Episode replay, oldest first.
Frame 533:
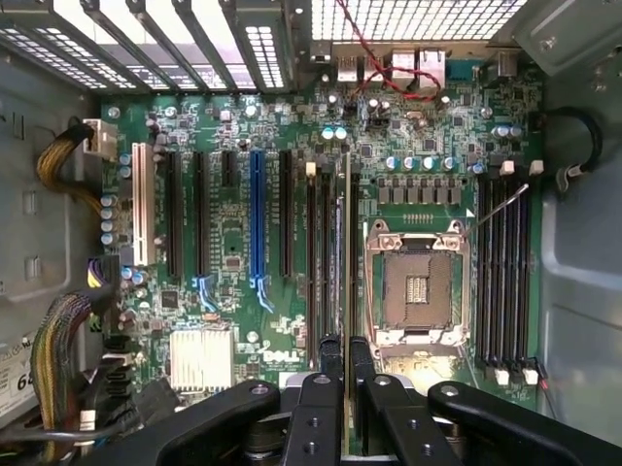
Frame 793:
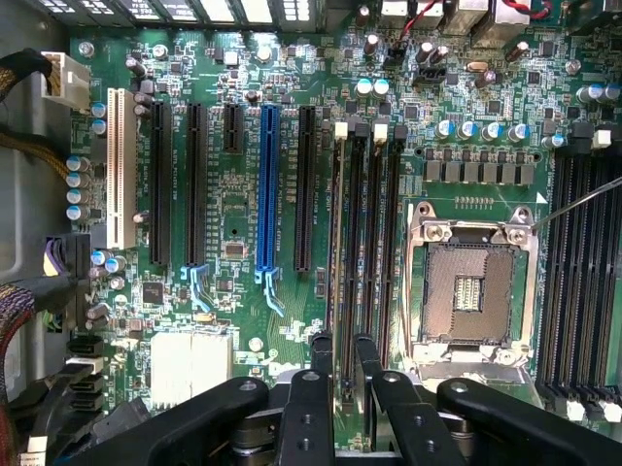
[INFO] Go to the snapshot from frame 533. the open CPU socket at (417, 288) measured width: 7.6 centimetres.
